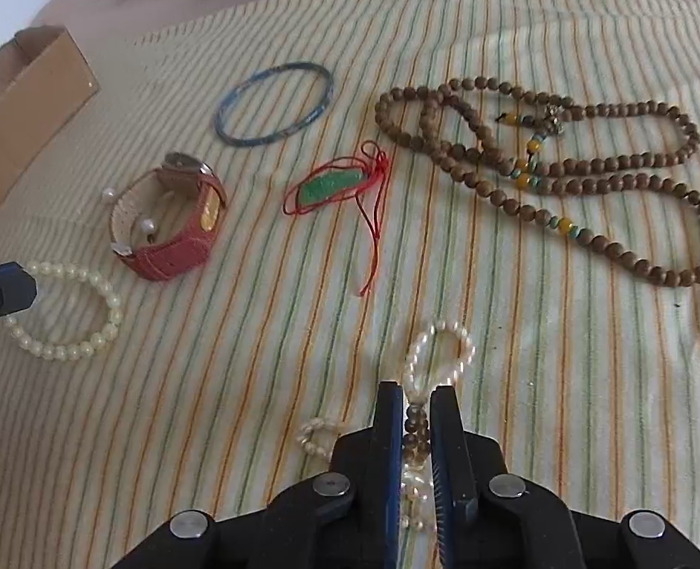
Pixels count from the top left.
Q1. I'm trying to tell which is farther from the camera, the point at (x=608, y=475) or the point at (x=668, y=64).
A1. point at (x=668, y=64)

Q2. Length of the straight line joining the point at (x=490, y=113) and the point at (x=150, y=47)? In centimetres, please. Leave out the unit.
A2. 30

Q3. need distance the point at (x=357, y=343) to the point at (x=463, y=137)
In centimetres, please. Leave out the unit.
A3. 11

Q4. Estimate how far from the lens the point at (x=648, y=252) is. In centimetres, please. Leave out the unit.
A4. 15

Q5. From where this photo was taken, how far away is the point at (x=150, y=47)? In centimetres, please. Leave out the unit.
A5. 33

